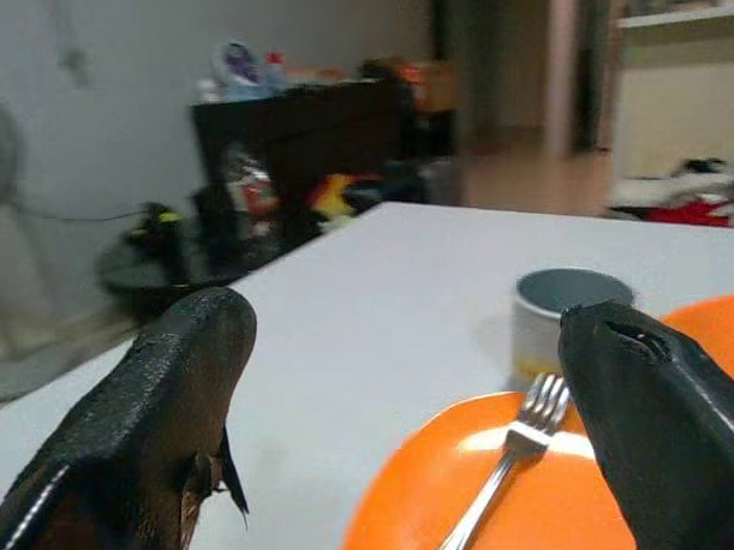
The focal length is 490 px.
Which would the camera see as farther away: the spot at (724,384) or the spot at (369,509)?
the spot at (369,509)
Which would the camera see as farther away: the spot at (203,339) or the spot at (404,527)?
the spot at (404,527)
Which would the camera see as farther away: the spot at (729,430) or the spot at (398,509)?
the spot at (398,509)
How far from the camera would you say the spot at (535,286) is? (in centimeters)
about 36.7 centimeters
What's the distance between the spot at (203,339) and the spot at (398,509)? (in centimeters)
about 22.0 centimeters
